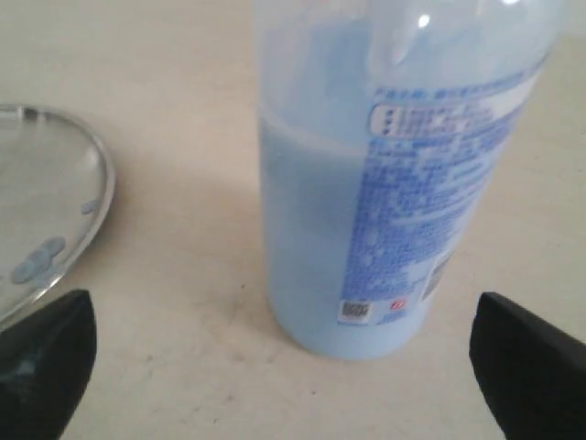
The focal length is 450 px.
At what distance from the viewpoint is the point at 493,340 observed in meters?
0.111

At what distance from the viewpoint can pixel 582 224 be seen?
0.284m

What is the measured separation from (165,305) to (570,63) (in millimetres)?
402

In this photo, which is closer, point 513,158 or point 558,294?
point 558,294

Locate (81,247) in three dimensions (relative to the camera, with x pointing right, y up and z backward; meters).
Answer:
(-0.117, -0.026, -0.253)

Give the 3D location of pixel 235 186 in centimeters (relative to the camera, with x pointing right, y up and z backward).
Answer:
(-3.9, 1.0, -31.2)

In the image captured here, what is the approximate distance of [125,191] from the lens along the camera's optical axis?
0.310 meters

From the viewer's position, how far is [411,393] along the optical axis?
215 millimetres

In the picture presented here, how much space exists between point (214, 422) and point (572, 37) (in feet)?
1.497

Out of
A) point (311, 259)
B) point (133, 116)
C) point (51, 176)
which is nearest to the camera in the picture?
point (311, 259)

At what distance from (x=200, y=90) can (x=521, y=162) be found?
262 mm

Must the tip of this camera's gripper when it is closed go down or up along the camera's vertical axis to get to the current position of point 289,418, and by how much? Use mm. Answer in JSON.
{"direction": "down", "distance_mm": 67}

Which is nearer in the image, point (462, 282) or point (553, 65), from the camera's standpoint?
point (462, 282)

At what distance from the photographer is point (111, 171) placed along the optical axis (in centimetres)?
30.1

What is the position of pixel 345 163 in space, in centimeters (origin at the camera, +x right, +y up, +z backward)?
(1.5, 1.1, -12.6)

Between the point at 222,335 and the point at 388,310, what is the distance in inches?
3.74

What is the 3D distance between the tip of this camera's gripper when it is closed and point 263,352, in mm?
119

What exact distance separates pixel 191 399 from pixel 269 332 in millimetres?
49

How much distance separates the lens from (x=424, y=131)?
117 millimetres

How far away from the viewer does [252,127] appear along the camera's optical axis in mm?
357

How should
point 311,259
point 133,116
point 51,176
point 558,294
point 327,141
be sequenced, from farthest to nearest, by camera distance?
point 133,116, point 51,176, point 558,294, point 311,259, point 327,141

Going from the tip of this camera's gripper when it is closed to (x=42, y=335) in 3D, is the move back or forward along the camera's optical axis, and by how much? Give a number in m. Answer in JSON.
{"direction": "back", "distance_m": 0.028}

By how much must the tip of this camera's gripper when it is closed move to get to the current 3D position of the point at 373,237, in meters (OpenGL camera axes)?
(0.027, 0.020, -0.026)

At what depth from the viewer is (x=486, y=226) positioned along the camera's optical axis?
0.929 ft

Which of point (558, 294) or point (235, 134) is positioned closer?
point (558, 294)

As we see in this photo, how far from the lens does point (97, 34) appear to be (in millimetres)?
464

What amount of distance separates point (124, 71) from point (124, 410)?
305 millimetres
